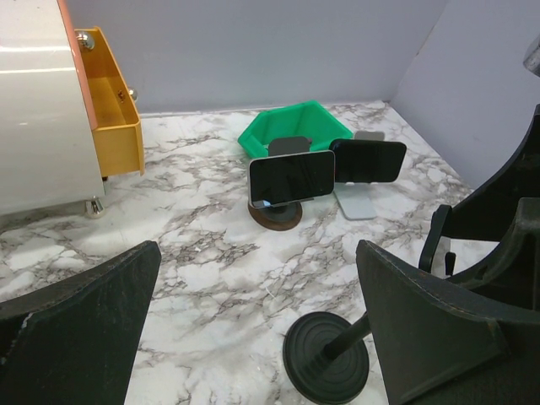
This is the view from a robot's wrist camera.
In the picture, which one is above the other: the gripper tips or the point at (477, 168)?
the point at (477, 168)
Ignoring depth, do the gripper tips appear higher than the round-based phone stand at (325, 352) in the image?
yes
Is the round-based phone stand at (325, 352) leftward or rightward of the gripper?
right
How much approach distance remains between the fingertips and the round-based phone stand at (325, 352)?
around 4 cm
